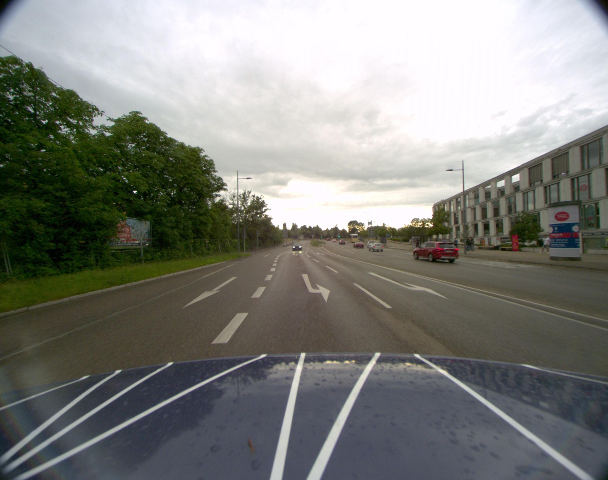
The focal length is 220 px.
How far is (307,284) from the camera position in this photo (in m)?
8.52

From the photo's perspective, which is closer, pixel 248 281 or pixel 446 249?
pixel 248 281

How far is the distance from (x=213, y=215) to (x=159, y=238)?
9824 mm

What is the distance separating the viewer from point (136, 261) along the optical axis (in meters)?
15.9

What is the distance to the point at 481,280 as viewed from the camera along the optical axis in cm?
938

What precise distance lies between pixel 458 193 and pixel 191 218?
225 feet

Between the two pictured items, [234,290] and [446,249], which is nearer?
[234,290]

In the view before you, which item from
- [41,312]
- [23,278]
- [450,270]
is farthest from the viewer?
[450,270]

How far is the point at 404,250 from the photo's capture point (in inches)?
1434

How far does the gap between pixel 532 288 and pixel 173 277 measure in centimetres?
1571

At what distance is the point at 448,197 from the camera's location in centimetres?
6853

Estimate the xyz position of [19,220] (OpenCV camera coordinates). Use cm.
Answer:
(-1162, -78, 900)

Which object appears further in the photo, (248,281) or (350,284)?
(248,281)

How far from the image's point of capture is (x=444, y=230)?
100ft

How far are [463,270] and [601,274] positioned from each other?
5.87 meters

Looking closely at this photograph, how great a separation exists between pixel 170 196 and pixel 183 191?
278cm

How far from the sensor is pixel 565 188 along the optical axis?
3183 cm

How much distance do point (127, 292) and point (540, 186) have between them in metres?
53.9

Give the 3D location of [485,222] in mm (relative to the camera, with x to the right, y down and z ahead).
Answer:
(45351, -4428, 55416)

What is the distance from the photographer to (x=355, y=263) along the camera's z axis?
15905mm

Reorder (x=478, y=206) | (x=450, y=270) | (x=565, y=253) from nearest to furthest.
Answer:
(x=450, y=270)
(x=565, y=253)
(x=478, y=206)

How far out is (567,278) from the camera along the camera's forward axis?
1046cm

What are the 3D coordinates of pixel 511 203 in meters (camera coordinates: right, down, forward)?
(48.67, -8.63, 52.10)
